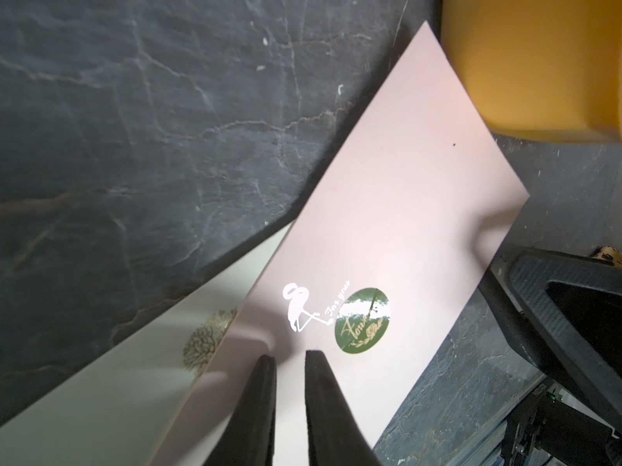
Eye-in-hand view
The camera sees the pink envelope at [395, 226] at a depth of 11.8 cm.
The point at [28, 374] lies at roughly 5.8 cm from the camera.
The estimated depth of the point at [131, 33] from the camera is 5.8 cm.
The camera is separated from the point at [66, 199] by 5.6 cm.
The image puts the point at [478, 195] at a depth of 14.7 cm.
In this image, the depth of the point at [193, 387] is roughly 8.2 cm.
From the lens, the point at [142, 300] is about 7.0 cm away.
